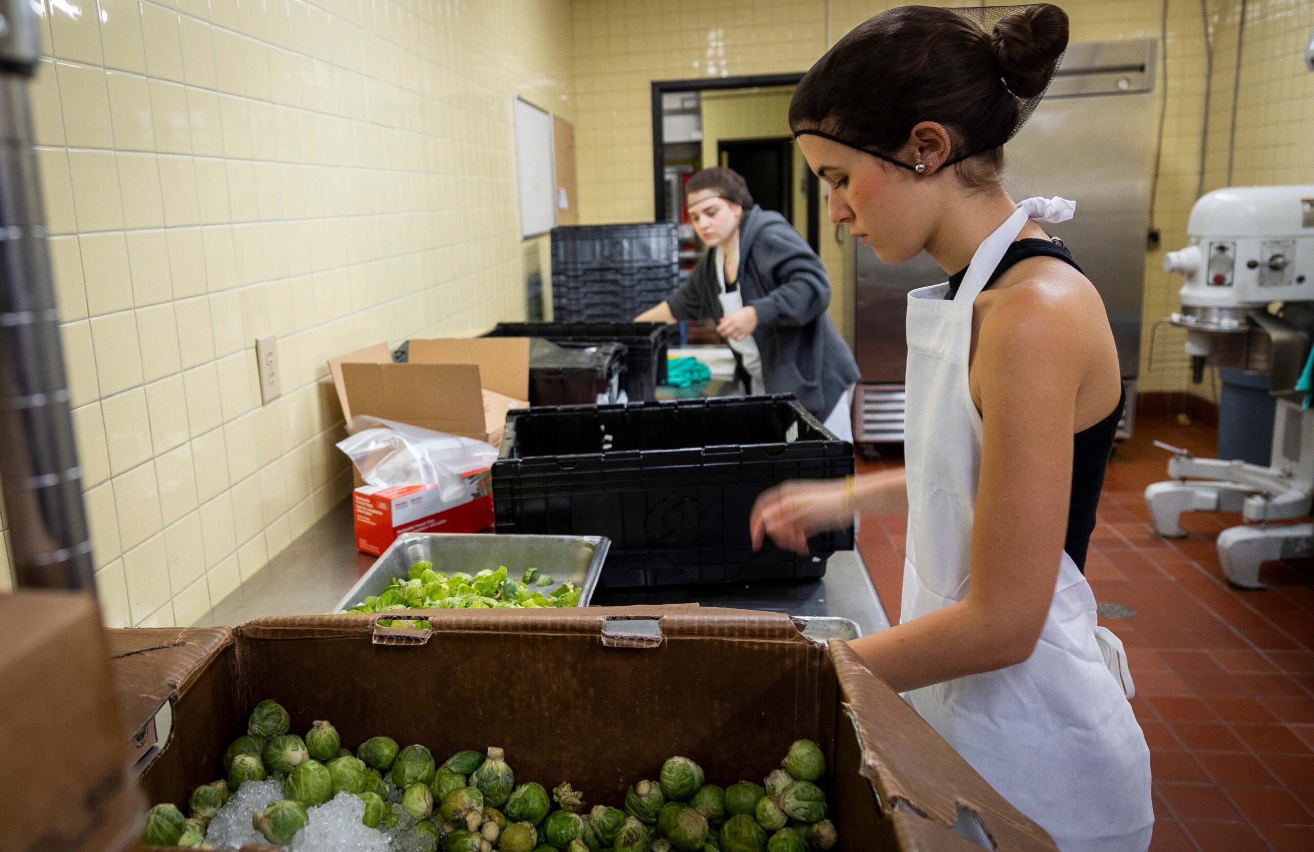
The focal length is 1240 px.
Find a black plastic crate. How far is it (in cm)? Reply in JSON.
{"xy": [667, 484], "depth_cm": 173.3}
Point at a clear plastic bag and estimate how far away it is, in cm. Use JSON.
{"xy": [413, 456], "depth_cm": 197.8}
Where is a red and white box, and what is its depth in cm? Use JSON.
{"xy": [419, 511], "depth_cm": 190.0}
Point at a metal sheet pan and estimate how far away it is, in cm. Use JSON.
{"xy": [491, 557], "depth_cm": 178.2}
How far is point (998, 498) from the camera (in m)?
1.19
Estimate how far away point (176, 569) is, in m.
1.67
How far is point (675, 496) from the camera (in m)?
1.74
